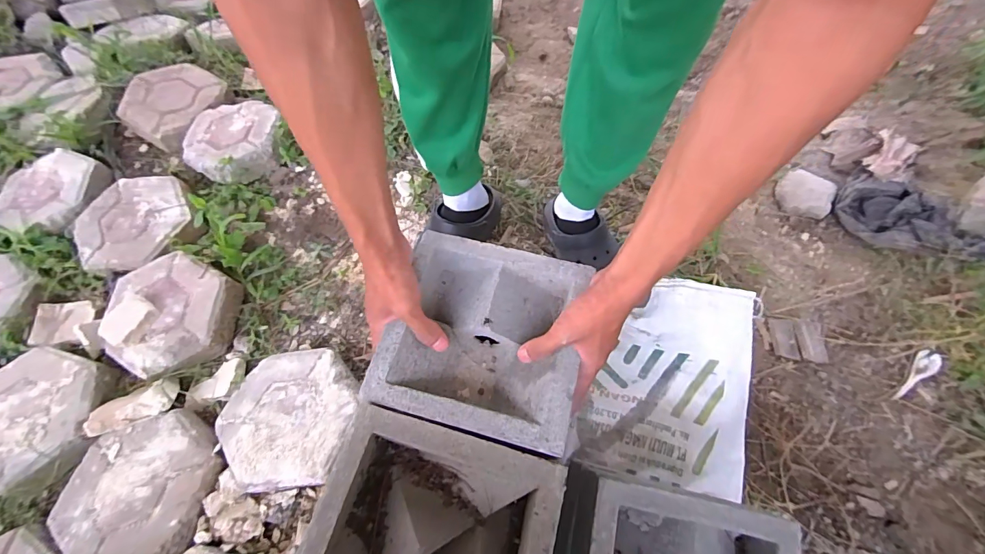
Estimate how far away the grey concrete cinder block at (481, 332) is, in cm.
44.8
